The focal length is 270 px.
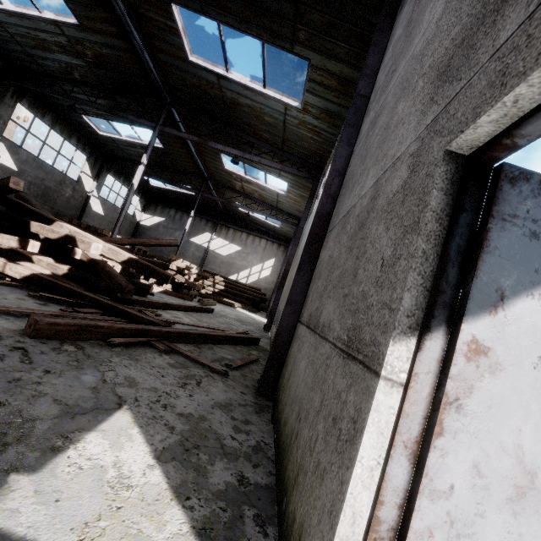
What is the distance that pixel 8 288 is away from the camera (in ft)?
16.3

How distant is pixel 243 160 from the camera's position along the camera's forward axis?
15.5 meters

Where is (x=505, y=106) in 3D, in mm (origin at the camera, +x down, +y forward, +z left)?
(-551, 907, -790)

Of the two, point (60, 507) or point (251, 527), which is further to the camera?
point (251, 527)

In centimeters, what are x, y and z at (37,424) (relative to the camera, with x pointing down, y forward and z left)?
(107, 188, 162)

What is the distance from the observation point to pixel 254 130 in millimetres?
12133

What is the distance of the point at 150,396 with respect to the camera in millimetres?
2807

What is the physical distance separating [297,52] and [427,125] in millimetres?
8108

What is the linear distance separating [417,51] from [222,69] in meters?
9.55

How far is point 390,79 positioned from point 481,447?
3.50 meters

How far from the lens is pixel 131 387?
112 inches

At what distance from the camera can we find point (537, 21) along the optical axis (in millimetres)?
848

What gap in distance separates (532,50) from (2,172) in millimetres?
20758

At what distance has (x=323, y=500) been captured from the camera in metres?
1.21

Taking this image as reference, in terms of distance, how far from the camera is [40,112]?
15273mm

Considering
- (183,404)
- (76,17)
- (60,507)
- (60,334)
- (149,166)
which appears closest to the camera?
(60,507)

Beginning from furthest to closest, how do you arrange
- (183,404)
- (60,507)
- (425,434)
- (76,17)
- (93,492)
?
(76,17) > (183,404) > (93,492) > (60,507) > (425,434)

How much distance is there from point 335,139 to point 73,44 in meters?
11.1

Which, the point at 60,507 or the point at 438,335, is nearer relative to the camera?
the point at 438,335

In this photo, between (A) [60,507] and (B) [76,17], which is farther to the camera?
(B) [76,17]

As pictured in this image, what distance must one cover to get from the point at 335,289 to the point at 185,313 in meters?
7.77

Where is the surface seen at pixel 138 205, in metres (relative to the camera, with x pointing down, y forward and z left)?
(-6.57, 27.50, 13.45)

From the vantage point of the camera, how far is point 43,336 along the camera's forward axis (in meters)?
3.29
